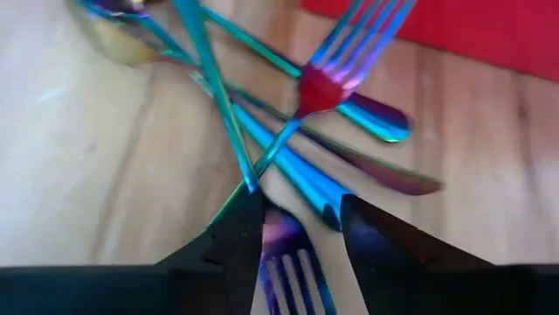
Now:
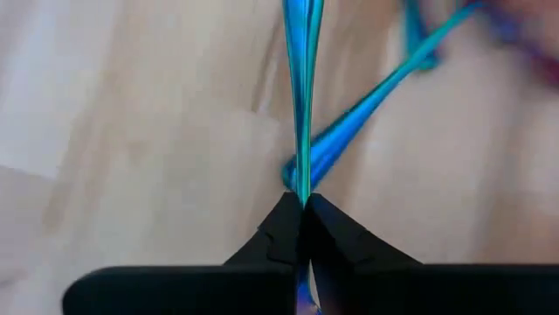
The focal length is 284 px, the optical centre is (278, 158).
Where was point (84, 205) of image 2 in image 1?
out of view
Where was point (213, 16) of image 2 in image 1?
[21, 156]
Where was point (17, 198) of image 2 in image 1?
out of view
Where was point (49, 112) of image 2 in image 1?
out of view
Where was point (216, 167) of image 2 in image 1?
out of view
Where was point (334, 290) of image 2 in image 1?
on the gripper
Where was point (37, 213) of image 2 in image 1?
out of view
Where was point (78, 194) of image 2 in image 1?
out of view
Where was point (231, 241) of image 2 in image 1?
out of view
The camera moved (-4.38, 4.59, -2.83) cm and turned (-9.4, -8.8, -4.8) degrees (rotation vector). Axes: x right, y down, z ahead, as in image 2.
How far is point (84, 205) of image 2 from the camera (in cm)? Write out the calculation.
In image 1: out of view, so can't triangulate
Estimated depth ≈ 12.7 cm
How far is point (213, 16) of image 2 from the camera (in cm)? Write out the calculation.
In image 1: (21, 156)
Lens distortion: small
With the camera's turn undone = (21, 156) rotated by (9.4, 8.8, 4.8) degrees = (90, 94)
Shift in x = 90 − 213 = -123 px
Pixels from centre = 90 − 278 = -188 px
Depth = (focal length × move right − pixels from centre × move ahead) / shift = (284 × (-4.38) − (-188) × (-2.83)) / (-123) = (-1243.92 − 532.04) / (-123) = -1775.96 / (-123) = 14.4 cm
